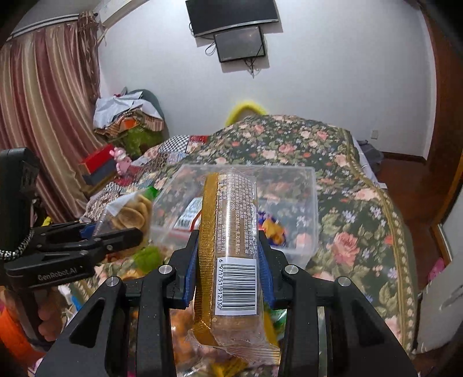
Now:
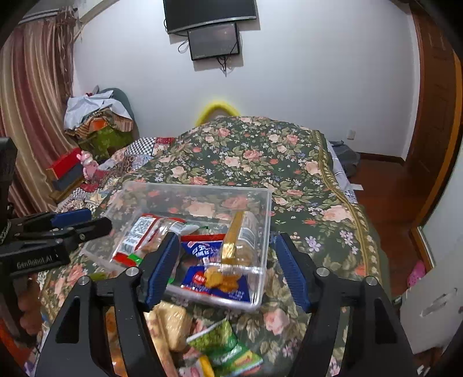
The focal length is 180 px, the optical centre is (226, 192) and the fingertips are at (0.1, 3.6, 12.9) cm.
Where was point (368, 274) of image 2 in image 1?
[395, 243]
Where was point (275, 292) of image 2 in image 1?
[319, 257]
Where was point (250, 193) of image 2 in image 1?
[295, 174]
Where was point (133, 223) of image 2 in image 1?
[185, 203]
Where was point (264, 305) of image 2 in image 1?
[312, 269]
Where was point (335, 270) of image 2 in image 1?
[368, 239]
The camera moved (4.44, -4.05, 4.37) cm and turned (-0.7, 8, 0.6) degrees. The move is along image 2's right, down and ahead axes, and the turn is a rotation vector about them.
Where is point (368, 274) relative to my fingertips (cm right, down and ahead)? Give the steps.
Match in image 1: (395, 243)
Lens distortion: too large to triangulate
Depth: about 18.1 cm
Right of the camera: about 21.0 cm
Down from the camera: about 12.0 cm
Offset = (right, down, depth) - fingertips = (21.0, 12.0, 18.1) - (0.1, 3.6, 12.9) = (20.9, 8.4, 5.2) cm
Between the fingers? no
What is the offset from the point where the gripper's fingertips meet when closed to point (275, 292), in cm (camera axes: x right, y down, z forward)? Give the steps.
Match in image 1: (319, 257)
Lens distortion: too large to triangulate
Depth: about 21.1 cm
Right of the camera: about 6.7 cm
Down from the camera: about 13.6 cm
Offset = (right, down, depth) - fingertips = (6.7, 13.6, 21.1) - (0.1, 3.6, 12.9) = (6.6, 10.0, 8.2) cm
Between the fingers? no
